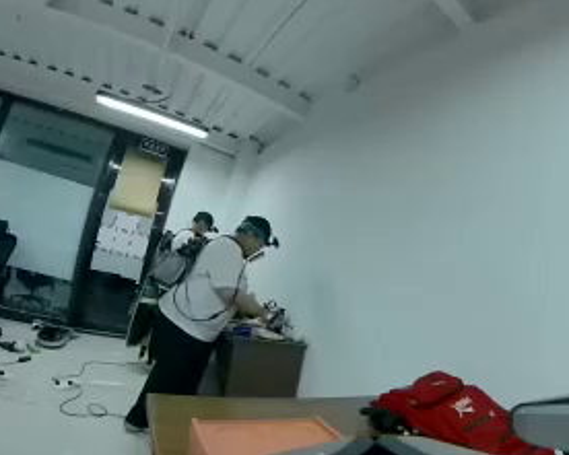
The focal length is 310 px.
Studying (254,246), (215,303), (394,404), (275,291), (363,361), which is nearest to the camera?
(394,404)

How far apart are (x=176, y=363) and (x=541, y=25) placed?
2.62 metres

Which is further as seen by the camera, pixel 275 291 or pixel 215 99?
pixel 215 99

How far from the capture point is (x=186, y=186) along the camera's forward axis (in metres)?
3.95

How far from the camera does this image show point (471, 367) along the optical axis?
0.91 meters

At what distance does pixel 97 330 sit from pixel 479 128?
4.08 m

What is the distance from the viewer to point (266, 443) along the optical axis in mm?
421

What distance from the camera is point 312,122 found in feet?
9.13

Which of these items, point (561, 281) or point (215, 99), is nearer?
point (561, 281)

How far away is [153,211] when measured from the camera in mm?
3891

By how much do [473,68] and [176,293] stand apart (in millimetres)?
2034

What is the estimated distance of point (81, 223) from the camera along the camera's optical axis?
3559mm

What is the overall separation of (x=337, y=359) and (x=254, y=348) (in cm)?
46.5

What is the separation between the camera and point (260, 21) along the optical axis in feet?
7.27

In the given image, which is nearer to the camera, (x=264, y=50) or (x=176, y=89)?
(x=264, y=50)

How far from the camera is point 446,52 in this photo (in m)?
1.59

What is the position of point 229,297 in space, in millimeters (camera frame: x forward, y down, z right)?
(1790, 394, -322)

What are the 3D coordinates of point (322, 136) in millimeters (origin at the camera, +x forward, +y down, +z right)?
(2513, -733, 287)

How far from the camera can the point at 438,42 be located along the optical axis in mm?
1681

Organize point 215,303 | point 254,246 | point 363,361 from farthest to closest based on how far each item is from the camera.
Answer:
1. point 254,246
2. point 215,303
3. point 363,361

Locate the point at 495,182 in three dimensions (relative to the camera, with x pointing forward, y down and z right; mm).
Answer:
(1078, -217, 829)

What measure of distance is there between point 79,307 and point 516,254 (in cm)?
416.8

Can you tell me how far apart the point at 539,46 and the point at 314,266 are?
174.2 centimetres
